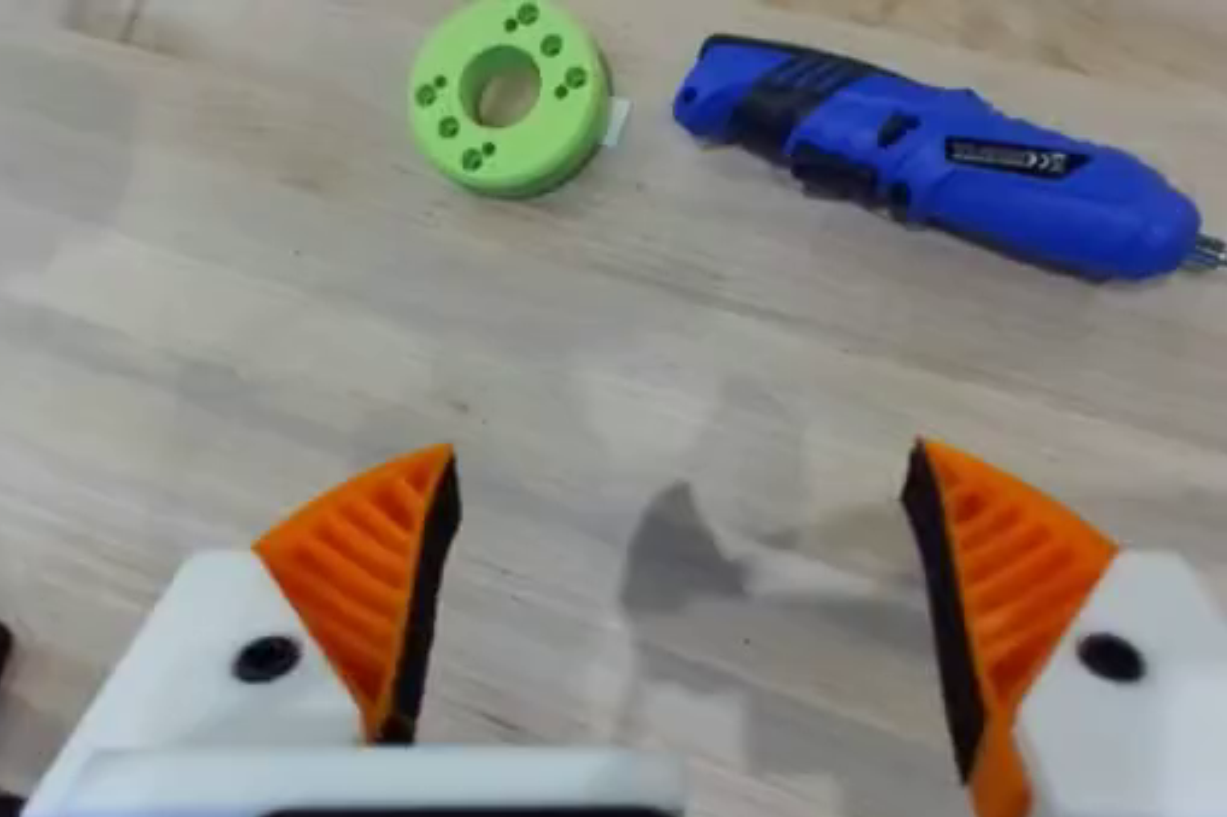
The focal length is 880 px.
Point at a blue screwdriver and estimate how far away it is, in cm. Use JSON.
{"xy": [905, 145], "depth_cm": 33.5}
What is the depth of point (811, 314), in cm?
37.6
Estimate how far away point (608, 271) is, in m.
0.39
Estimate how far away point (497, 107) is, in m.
0.41
